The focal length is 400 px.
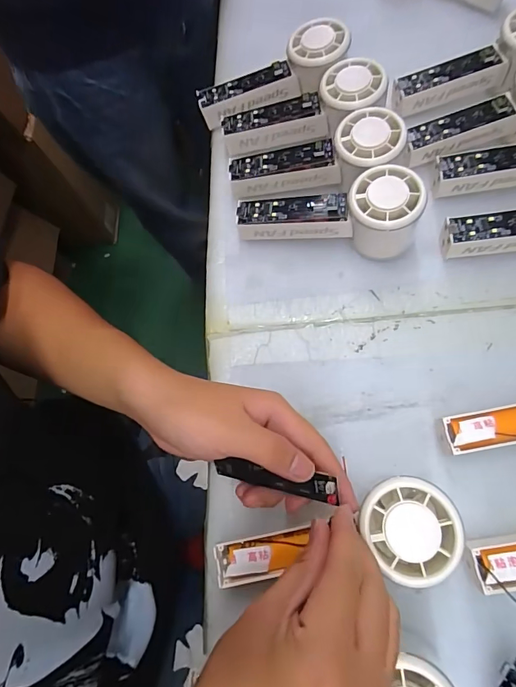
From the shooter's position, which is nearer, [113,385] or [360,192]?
[113,385]

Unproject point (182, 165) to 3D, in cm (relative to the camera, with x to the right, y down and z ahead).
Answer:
(-11.2, -26.8, 59.5)

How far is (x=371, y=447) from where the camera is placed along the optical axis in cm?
31.4

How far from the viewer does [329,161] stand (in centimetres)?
33.9

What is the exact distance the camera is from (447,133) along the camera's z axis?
0.347m

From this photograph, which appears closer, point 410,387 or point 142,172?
point 410,387

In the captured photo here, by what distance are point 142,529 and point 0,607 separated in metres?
0.226

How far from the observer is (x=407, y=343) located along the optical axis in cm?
32.9

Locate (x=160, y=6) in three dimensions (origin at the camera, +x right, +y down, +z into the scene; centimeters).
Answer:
(-10.7, -37.4, 43.1)

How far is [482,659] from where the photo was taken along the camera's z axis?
0.885 ft

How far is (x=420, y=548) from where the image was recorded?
0.236m

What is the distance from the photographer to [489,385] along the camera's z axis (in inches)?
12.28

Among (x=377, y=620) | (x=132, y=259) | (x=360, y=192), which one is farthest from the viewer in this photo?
(x=132, y=259)

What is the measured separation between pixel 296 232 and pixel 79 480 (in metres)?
0.273

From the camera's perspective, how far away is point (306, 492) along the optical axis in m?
0.262

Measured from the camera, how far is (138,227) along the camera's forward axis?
1.220 meters

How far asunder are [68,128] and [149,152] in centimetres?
10.4

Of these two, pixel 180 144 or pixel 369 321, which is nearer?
pixel 369 321

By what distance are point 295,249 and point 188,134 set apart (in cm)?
30.9

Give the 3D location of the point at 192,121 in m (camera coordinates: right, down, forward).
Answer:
(-0.089, -0.304, 0.537)

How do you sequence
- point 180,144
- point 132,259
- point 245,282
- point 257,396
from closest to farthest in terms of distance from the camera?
1. point 257,396
2. point 245,282
3. point 180,144
4. point 132,259

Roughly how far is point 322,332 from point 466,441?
132 millimetres

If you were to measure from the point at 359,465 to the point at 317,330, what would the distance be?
111 mm
